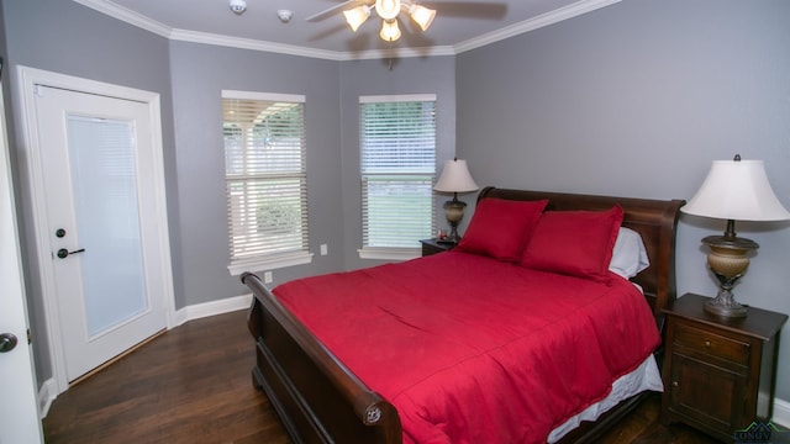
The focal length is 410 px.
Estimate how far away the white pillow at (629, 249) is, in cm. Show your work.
Edges: (637, 232), (624, 278)
Real size ~ 31.3 cm
Apparent size = sqrt((637 - 624)**2 + (278 - 232)**2) = 48 px
Depth = focal length * real size / apparent size = 410 * 31.3 / 48 = 267.4 cm
